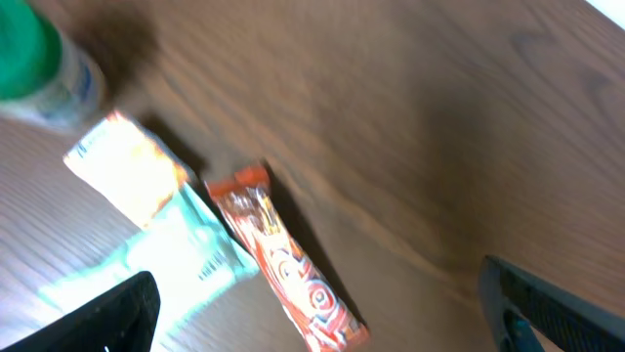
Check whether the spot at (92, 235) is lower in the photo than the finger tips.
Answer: no
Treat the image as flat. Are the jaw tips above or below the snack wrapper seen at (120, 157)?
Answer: below
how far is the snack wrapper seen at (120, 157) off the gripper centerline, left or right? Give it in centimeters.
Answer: left 13.8
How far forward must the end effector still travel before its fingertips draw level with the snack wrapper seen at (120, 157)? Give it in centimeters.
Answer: 14.0
